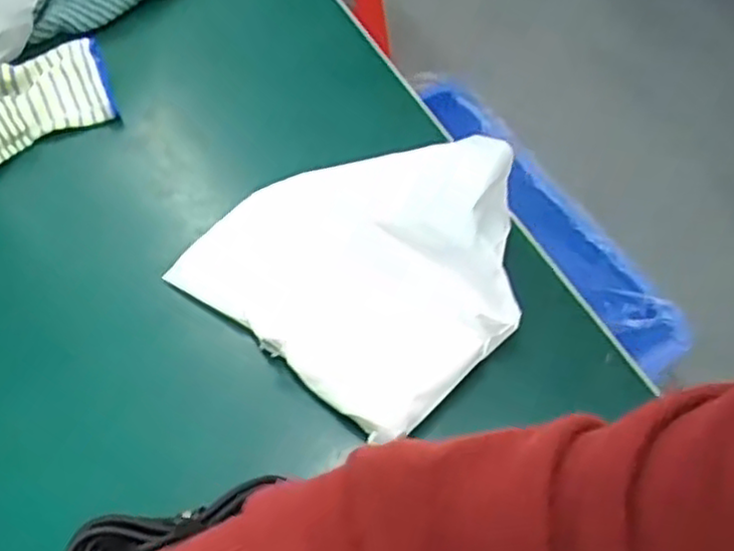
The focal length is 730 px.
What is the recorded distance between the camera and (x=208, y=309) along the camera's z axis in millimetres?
439

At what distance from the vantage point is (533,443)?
0.268 m

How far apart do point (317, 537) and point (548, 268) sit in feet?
0.852

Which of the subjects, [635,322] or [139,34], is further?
[635,322]

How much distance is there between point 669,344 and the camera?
1064mm

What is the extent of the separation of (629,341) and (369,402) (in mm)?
808

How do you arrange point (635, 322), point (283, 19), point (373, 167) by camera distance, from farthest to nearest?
point (635, 322) → point (283, 19) → point (373, 167)

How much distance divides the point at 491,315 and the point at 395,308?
2.07 inches

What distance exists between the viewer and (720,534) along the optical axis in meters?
0.209

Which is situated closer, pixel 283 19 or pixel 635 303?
pixel 283 19

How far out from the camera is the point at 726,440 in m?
0.214

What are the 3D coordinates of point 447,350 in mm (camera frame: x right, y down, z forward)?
(44, 40, 392)

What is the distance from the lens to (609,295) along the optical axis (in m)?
1.115

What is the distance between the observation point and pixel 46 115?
1.687 ft

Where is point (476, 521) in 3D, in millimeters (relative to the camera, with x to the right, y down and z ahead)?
(37, 82, 244)

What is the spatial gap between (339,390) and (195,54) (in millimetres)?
337

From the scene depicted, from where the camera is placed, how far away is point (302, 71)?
57.3cm

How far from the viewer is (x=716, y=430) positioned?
0.713 feet

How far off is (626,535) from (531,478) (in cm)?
3.8

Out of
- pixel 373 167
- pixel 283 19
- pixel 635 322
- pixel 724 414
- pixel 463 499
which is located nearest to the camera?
pixel 724 414

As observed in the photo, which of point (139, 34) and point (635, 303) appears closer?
point (139, 34)

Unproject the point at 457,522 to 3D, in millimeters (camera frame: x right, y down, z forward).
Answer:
(31, 83, 245)

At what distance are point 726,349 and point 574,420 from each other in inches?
59.30
